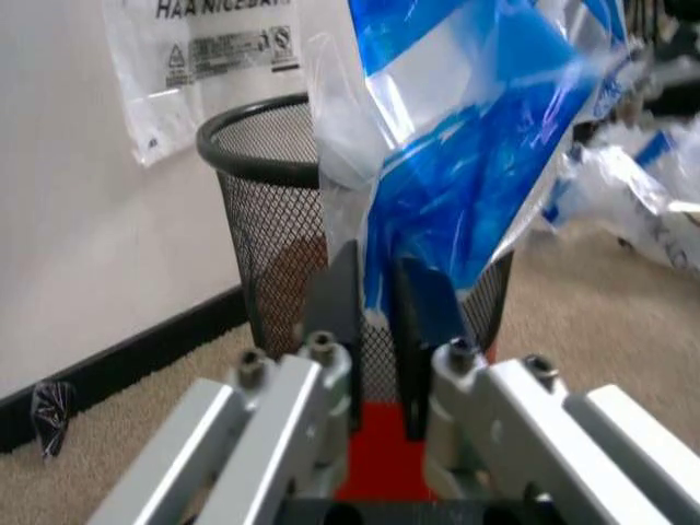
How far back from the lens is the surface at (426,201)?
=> 4.5 in
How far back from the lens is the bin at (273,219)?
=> 7.3 in
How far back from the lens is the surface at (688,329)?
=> 18.8 in
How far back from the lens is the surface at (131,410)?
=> 17.4 in
